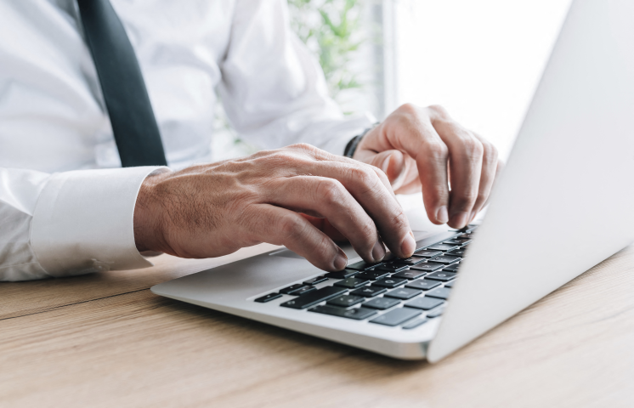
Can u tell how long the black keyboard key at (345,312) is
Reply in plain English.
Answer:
At its longest, the black keyboard key at (345,312) measures roughly 36 millimeters.
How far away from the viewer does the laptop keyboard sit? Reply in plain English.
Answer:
Relative to the camera, the laptop keyboard sits at a depth of 377 millimeters.
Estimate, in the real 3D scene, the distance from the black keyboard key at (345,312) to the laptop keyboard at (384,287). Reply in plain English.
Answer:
The actual distance between the black keyboard key at (345,312) and the laptop keyboard at (384,287) is close to 44 millimeters.
